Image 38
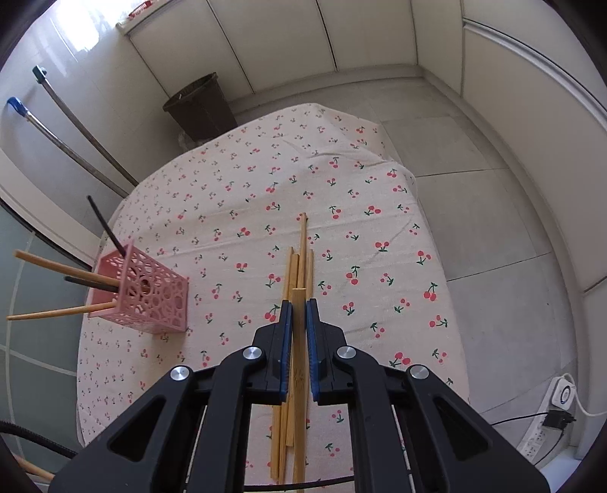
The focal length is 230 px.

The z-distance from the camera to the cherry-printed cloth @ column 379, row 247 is 22.1 cm.
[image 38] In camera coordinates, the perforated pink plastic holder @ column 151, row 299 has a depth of 20.2 cm.
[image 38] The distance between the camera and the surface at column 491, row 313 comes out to 35.3 cm.
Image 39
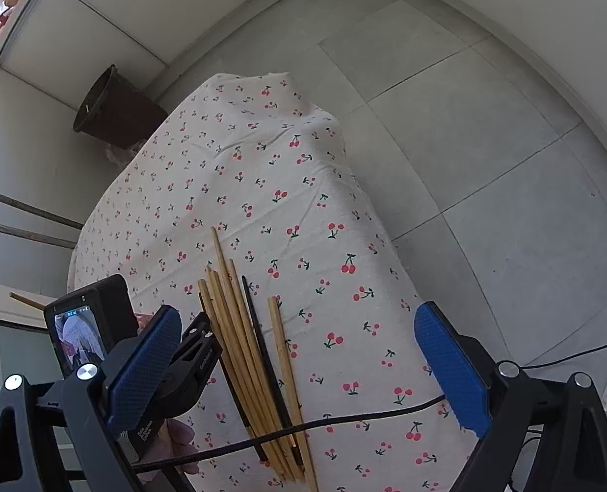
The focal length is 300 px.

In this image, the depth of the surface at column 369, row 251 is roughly 25.9 cm.
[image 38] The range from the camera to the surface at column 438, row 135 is 60.7 cm.
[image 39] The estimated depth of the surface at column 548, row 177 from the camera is 39.0 cm.
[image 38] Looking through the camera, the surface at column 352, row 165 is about 27.9 cm away.
